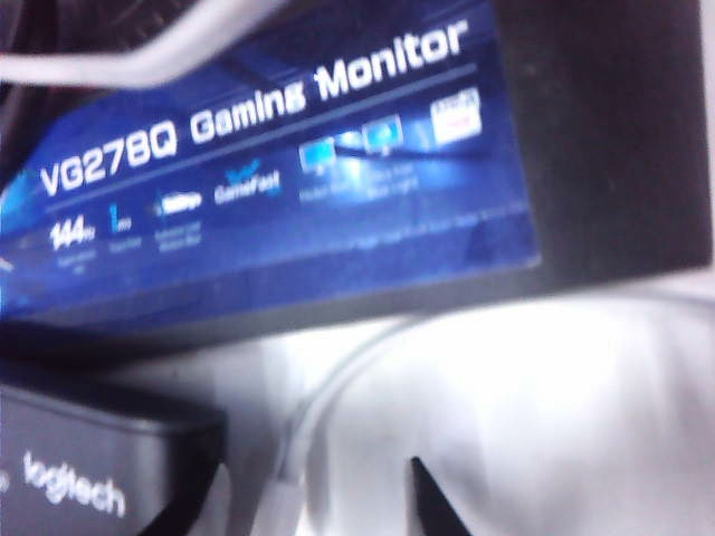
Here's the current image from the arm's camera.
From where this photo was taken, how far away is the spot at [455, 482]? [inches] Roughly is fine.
approximately 4 inches
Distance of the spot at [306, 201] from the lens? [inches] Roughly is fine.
approximately 4 inches
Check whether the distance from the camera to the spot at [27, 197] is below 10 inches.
yes
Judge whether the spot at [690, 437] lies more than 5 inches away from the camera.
no
